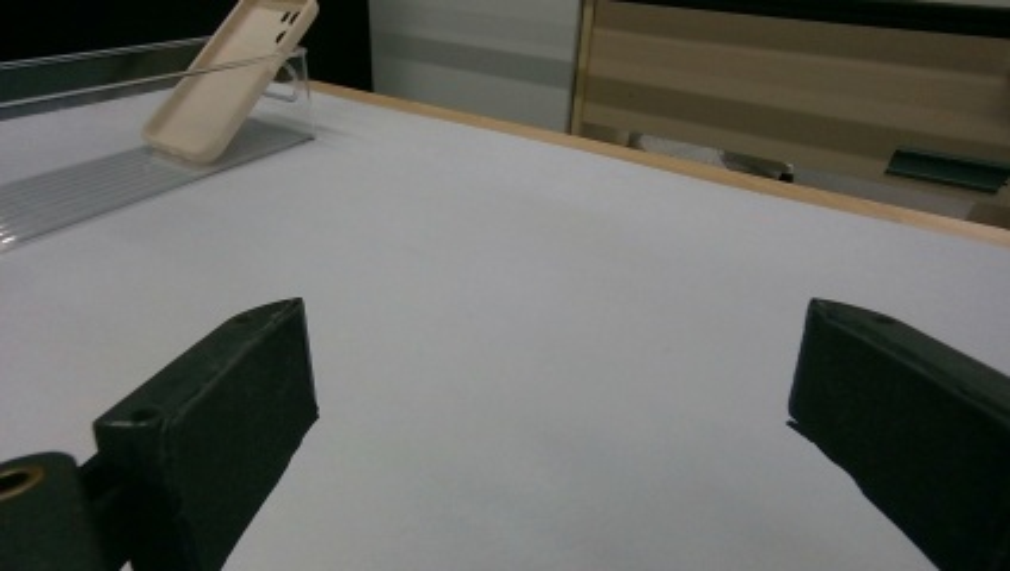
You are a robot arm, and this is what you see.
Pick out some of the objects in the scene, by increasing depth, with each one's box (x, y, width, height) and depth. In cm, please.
1. clear plastic tray: [0, 38, 314, 214]; 37.0 cm
2. beige phone case: [143, 0, 176, 164]; 40.1 cm

